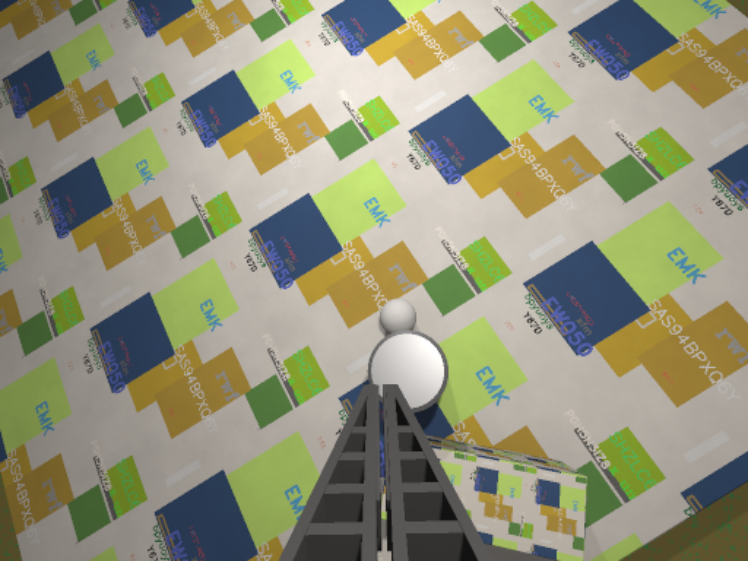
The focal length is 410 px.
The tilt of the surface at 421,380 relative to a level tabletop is 0°.
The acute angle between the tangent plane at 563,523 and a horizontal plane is 0°.
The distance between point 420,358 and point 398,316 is 8.8 cm.
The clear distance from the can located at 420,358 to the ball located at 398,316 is 0.8 cm.
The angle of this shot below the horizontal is 73°.
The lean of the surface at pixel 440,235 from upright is 90°.
